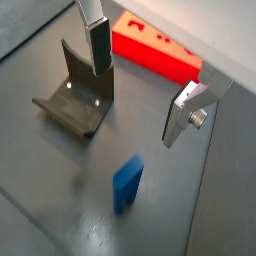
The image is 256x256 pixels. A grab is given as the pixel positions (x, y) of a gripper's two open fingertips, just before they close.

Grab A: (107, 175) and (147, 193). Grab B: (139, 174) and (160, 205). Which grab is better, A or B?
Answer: A

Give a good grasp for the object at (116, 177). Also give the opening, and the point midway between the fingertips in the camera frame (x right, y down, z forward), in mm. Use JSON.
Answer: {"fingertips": [[117, 168], [135, 200]], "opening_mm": 39, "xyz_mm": [2, 53, 199]}

